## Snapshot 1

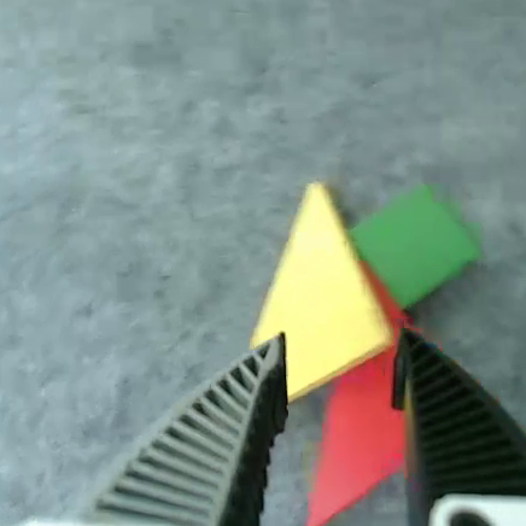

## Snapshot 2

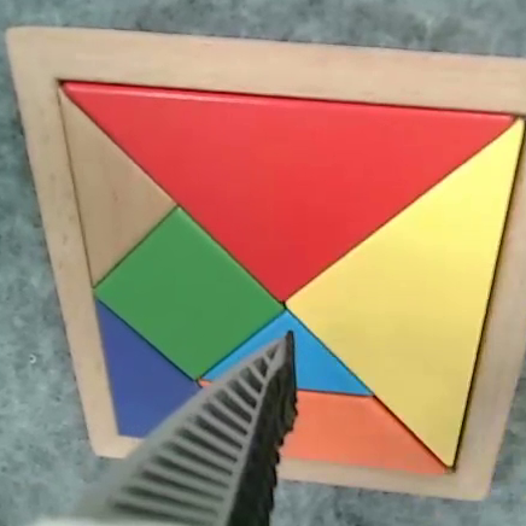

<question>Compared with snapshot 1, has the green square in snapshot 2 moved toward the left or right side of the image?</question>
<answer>left</answer>
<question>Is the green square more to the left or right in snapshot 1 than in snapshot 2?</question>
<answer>right</answer>
